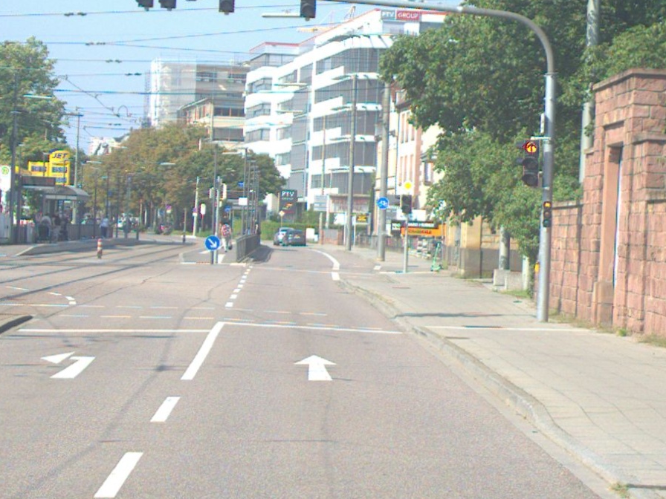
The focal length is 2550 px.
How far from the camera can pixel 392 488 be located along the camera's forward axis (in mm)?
15674

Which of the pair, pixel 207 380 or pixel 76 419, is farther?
pixel 207 380

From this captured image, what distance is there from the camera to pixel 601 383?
80.4ft

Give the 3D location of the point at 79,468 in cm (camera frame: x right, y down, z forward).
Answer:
(-166, 143, 1666)

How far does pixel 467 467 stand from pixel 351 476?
1.00 metres

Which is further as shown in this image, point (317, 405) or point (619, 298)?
point (619, 298)

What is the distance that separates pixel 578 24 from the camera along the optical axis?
2120 inches

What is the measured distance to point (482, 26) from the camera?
54668 millimetres

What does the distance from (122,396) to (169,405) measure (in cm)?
123

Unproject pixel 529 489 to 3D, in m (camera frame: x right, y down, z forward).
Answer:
(1.20, 1.46, 15.59)

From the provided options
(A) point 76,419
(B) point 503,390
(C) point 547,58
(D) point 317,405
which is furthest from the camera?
(C) point 547,58

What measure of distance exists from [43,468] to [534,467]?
129 inches

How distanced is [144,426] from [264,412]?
2.03m

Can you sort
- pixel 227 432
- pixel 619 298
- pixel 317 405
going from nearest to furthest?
pixel 227 432
pixel 317 405
pixel 619 298

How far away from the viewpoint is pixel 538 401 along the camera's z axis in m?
22.4

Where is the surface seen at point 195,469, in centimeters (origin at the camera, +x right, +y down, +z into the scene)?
(-89, 142, 1653)

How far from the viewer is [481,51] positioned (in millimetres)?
55355

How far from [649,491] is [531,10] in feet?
128

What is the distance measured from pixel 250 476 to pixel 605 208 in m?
28.2

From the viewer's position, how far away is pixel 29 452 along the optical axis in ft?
59.1

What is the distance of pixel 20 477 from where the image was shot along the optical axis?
1605 centimetres

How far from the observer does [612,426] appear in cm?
2014

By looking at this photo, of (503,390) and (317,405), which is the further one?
(503,390)
